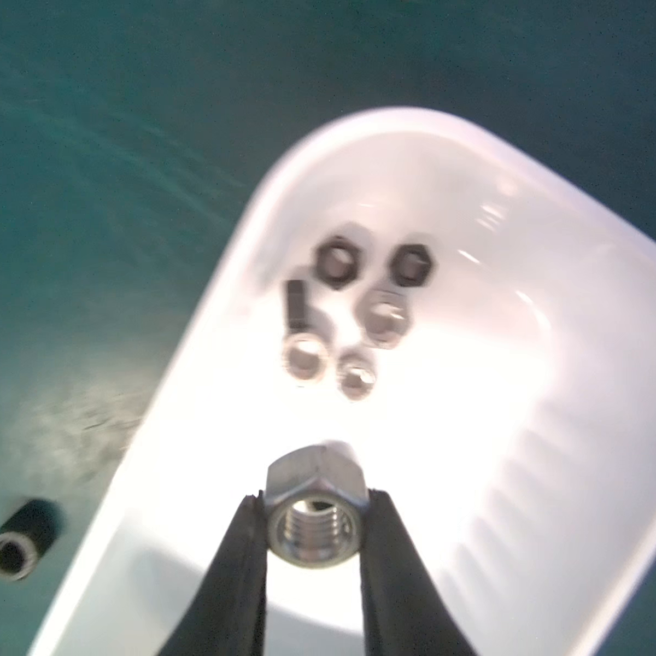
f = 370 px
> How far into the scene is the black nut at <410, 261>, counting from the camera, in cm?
16.5cm
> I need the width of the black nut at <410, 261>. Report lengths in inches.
0.8in
